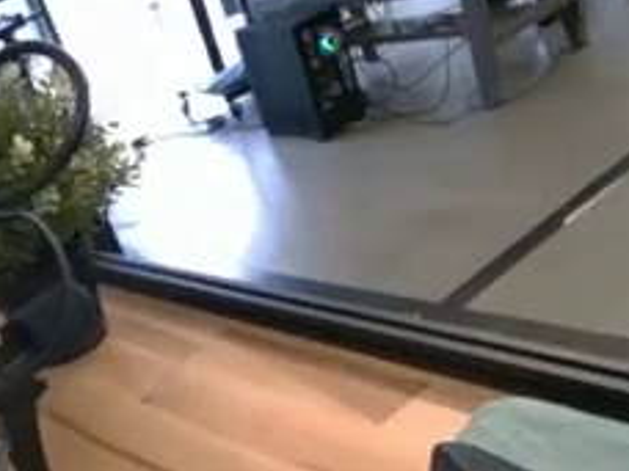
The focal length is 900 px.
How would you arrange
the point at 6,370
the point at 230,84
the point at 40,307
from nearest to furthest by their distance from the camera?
the point at 6,370 < the point at 40,307 < the point at 230,84

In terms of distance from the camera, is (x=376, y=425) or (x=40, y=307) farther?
(x=40, y=307)

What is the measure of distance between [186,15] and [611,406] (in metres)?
3.520

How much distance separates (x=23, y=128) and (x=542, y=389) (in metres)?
0.333

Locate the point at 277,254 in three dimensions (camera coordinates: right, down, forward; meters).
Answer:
(-0.110, 0.056, 2.503)

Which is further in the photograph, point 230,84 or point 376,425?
point 230,84

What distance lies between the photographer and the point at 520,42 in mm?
3609

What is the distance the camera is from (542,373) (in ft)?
1.501

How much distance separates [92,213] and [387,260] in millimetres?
1773

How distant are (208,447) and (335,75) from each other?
2876 mm

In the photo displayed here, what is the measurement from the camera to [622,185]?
7.779ft

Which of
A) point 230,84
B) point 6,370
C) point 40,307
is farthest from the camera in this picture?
point 230,84

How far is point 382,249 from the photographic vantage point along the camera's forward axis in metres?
2.386

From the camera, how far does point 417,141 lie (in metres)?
2.993

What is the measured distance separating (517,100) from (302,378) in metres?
2.707

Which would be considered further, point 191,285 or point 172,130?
point 172,130

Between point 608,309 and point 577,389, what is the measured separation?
4.993ft

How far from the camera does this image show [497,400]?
0.466 meters

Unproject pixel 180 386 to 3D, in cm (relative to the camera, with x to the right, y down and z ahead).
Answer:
(-8.3, 9.4, 54.8)

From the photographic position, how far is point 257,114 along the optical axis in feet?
11.305

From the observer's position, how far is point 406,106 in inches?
133.16

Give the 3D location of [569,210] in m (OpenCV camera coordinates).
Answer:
(0.602, -0.052, 2.316)

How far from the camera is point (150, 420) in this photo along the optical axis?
1.713 feet
